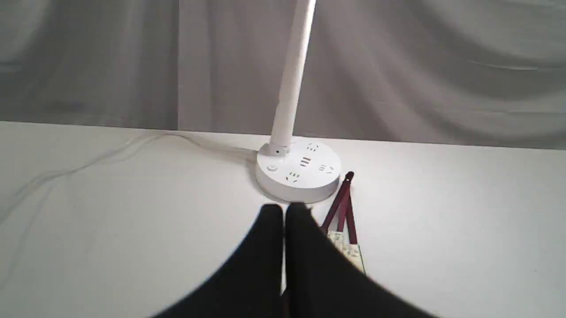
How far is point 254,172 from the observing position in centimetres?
68.0

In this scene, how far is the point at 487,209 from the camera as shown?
656 millimetres

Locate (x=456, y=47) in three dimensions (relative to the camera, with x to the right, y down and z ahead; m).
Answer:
(0.661, -0.327, 1.492)

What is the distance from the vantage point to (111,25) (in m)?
1.341

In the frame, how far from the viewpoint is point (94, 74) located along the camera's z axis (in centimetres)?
142.3

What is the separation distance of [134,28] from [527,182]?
3.956ft

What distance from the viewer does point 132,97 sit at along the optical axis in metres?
1.467

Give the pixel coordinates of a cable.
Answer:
(110, 153)

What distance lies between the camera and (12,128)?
2.353ft

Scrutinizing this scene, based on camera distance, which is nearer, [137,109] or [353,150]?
[353,150]

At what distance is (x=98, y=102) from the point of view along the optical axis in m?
1.475

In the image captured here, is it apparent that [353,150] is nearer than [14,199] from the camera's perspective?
No

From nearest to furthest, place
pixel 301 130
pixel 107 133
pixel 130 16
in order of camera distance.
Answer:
pixel 107 133, pixel 130 16, pixel 301 130

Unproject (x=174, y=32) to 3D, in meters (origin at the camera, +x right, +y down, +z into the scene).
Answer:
(-0.353, -0.349, 1.356)

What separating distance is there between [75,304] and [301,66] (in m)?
0.418

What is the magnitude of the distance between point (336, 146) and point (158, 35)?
86.7 centimetres

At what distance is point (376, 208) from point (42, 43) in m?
1.292

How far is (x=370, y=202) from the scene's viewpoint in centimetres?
64.2
